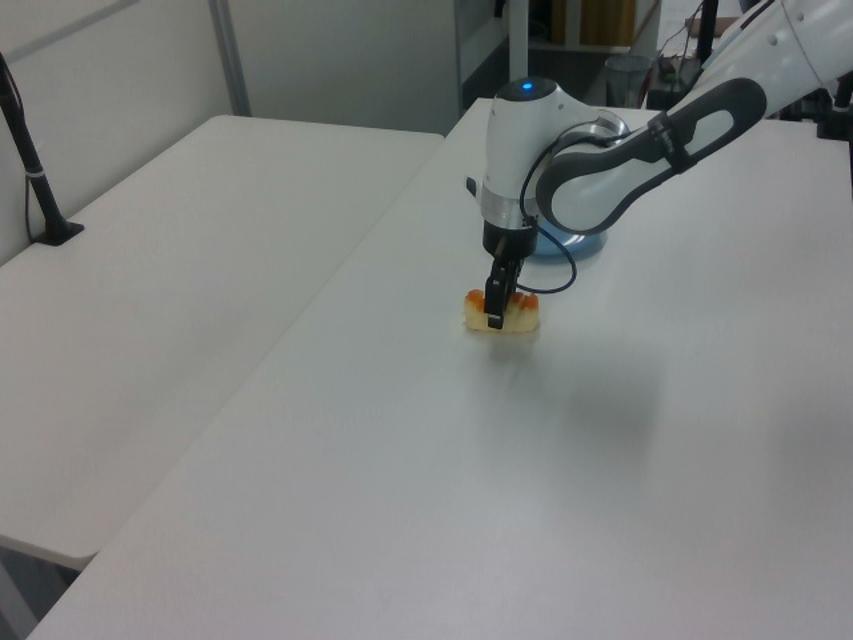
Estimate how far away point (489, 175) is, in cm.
102.4
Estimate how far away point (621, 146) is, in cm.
87.7
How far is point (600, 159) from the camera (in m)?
0.882
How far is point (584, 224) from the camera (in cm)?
91.6
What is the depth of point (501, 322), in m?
1.154
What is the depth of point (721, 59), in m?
0.841
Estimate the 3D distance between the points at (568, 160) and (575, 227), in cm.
7.6
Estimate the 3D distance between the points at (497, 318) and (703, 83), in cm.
42.8
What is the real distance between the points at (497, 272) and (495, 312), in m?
0.056
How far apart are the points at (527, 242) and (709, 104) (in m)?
0.313
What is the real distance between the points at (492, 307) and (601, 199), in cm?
27.1
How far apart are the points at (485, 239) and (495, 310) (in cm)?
9.8
